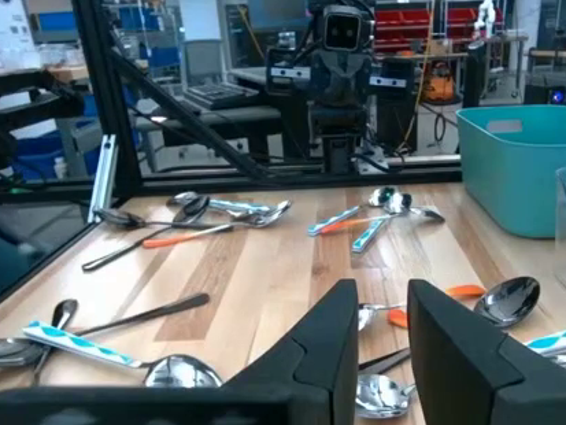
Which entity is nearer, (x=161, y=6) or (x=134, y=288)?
(x=134, y=288)

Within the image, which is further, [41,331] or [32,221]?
[32,221]

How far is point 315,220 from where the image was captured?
0.596 meters

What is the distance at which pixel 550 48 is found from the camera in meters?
3.742

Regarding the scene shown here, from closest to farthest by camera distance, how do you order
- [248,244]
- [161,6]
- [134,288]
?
1. [134,288]
2. [248,244]
3. [161,6]

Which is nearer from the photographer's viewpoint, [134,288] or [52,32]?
[134,288]

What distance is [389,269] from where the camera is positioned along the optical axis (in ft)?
1.484

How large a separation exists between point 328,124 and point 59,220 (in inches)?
16.71

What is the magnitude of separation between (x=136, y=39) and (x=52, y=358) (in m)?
3.997

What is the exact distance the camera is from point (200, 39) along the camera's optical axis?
4009mm

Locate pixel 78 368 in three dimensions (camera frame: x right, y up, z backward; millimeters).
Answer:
(-155, -120, -359)

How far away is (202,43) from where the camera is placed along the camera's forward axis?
399.9 centimetres

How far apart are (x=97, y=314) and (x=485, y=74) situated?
3.935m

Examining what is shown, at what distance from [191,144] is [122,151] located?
15.6cm

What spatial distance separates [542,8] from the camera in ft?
12.459

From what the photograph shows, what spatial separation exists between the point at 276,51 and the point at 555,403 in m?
0.573

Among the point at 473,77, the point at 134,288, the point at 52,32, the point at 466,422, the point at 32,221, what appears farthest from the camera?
the point at 473,77

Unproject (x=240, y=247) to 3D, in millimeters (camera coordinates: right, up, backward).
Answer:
(-48, -42, -538)

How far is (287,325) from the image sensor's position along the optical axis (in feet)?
1.244

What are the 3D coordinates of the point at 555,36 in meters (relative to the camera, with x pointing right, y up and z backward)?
(2.480, 1.612, -3.767)

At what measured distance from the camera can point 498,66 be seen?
385.5 centimetres

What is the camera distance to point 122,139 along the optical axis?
726 millimetres

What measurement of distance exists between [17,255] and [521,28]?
4.492m
